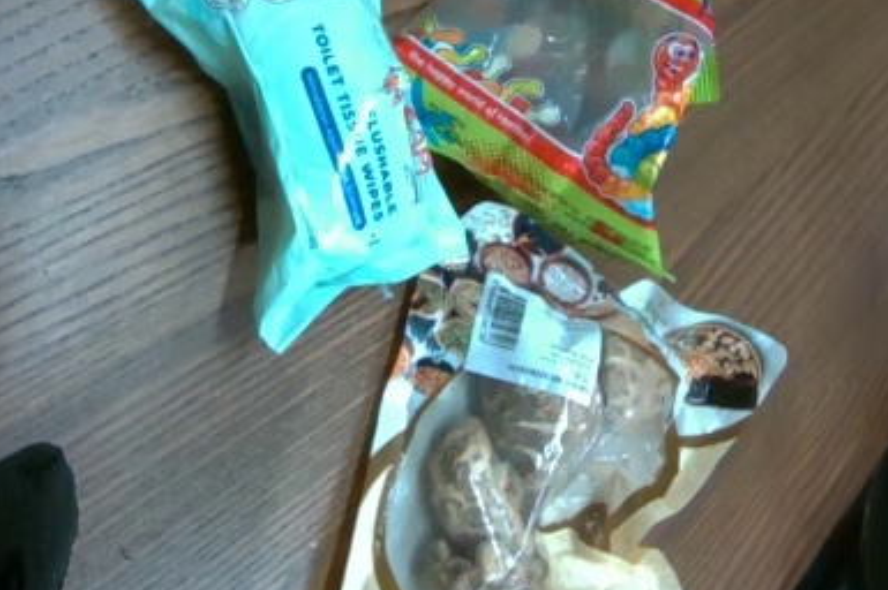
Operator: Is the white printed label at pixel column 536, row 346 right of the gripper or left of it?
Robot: Right
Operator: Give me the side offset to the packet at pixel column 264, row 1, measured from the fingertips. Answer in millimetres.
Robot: 56 mm to the left
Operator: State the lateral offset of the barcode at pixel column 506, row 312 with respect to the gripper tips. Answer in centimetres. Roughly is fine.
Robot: 2 cm to the right
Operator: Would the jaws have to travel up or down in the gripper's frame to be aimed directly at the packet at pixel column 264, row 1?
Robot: Up
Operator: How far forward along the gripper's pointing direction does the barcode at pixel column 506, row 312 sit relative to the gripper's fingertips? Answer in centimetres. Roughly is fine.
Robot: 16 cm
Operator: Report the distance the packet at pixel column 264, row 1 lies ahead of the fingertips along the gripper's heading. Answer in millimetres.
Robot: 151 mm
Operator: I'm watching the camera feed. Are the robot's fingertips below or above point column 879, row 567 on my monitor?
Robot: Above
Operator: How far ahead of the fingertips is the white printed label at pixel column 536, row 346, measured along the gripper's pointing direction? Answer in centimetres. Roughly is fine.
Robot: 15 cm
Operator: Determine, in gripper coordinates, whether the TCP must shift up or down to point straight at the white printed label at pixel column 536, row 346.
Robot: Down
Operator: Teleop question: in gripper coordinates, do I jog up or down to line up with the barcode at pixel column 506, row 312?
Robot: Down
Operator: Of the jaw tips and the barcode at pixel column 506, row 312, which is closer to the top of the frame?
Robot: The barcode at pixel column 506, row 312
